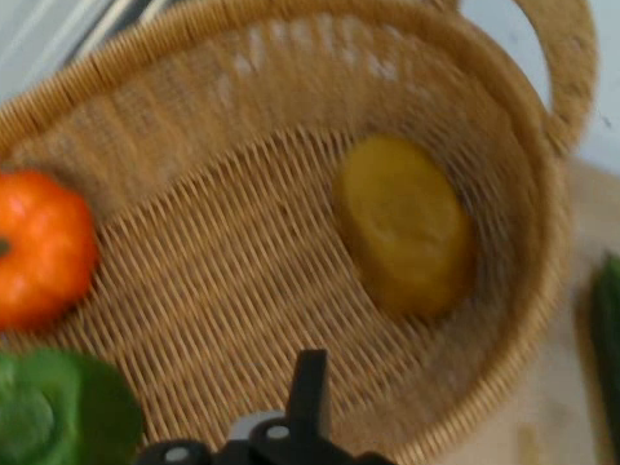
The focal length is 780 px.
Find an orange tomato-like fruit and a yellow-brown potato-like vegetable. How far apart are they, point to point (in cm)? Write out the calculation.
Orange tomato-like fruit: at (10, 248), depth ≈ 36.9 cm
Yellow-brown potato-like vegetable: at (404, 227), depth ≈ 35.6 cm
Gap across the image ≈ 18.4 cm
Depth gap = 36.9 − 35.6 = 1.3 cm
Total distance = √(gap across the image² + depth gap²) = √(18.4² + 1.3²) = 18.4 cm
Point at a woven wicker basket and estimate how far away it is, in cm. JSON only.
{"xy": [508, 120], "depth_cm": 35.3}
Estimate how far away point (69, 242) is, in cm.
37.8
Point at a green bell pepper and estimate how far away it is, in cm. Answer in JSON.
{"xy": [30, 428], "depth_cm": 32.1}
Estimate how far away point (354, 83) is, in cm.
40.9
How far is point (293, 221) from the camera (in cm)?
41.0
